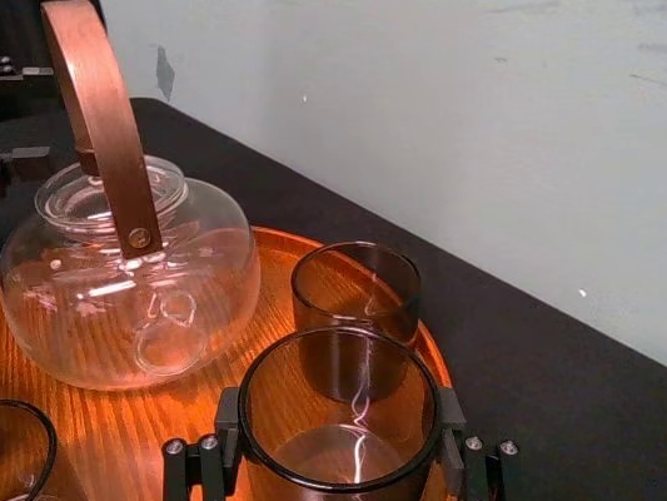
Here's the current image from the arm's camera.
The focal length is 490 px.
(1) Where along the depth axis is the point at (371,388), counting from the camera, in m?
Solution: roughly 0.196 m
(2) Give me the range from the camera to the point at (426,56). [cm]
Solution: roughly 36.0 cm
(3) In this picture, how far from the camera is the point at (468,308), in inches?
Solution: roughly 13.2 in
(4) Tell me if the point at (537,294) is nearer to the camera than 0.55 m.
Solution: yes
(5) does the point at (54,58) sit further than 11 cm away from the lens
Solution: yes
